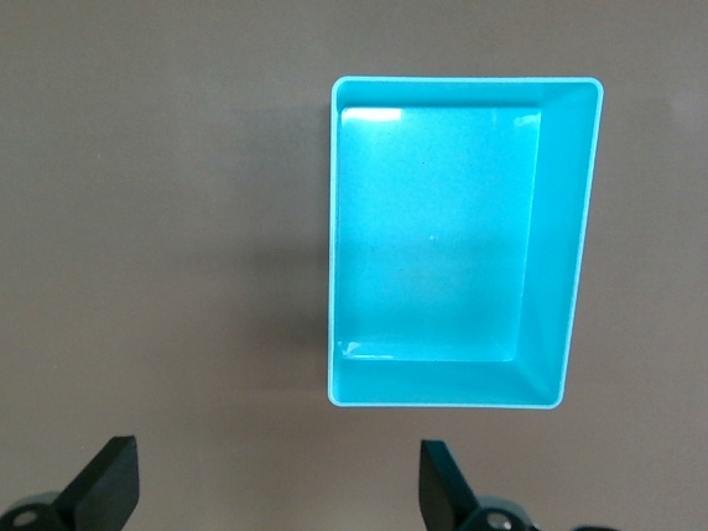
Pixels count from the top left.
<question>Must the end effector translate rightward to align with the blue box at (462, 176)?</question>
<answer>Yes.</answer>
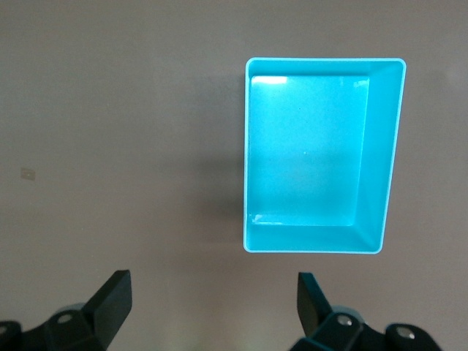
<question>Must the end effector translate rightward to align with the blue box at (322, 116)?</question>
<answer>Yes.</answer>
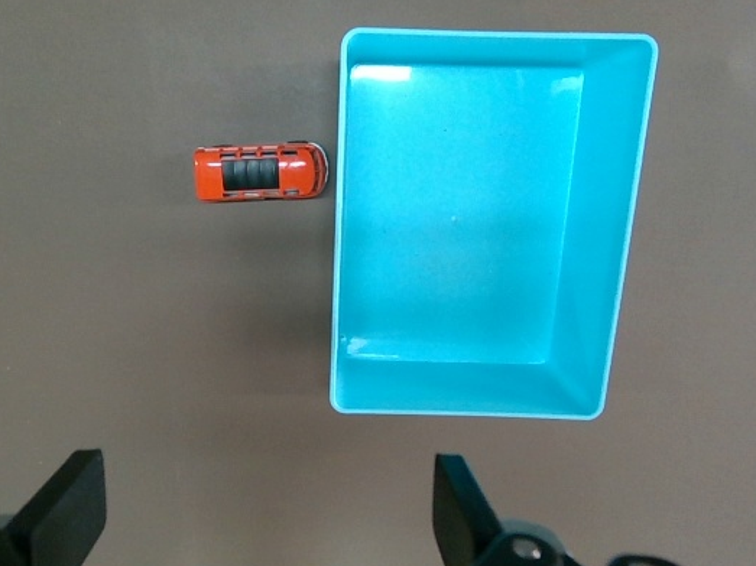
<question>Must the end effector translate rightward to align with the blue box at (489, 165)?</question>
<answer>Yes.</answer>
